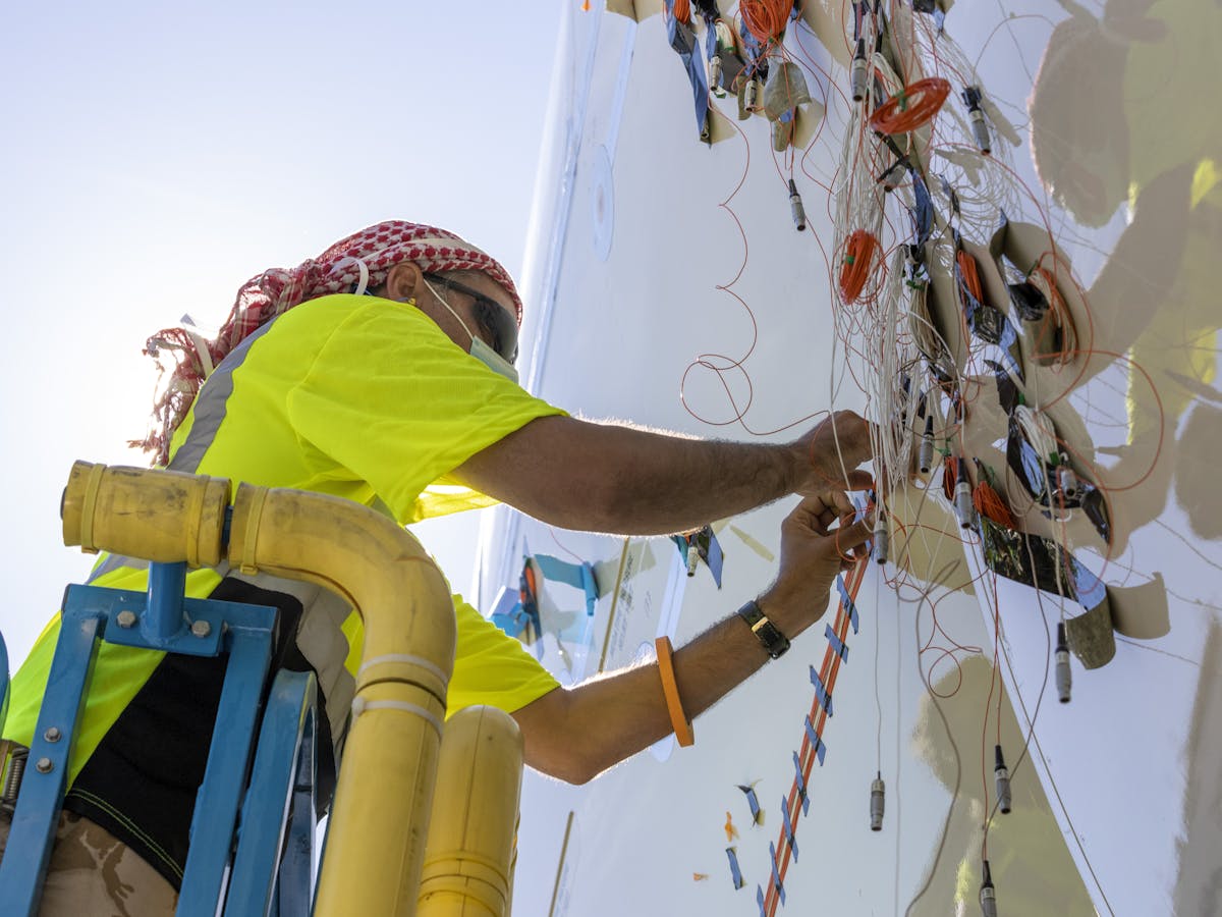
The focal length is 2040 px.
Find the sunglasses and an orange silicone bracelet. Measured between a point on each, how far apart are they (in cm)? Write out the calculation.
Sunglasses: at (488, 317), depth ≈ 212.3 cm
Orange silicone bracelet: at (672, 692), depth ≈ 210.6 cm
Offset in the image plane ≈ 43.3 cm
Depth offset = 212.3 − 210.6 = 1.7 cm
Straight-line distance = √(offset in the image plane² + depth offset²) = √(43.3² + 1.7²) = 43.3 cm
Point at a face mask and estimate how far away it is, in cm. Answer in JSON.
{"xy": [481, 344], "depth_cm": 205.3}
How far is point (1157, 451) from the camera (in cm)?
150.4
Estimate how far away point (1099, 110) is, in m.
1.529
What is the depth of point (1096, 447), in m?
1.568
